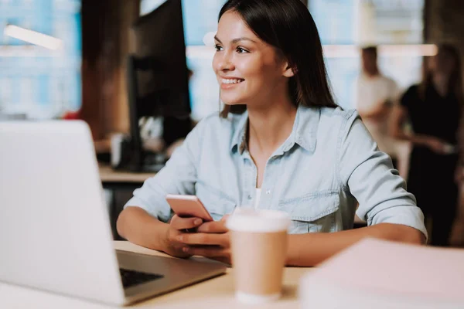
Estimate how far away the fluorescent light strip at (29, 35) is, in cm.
234.4
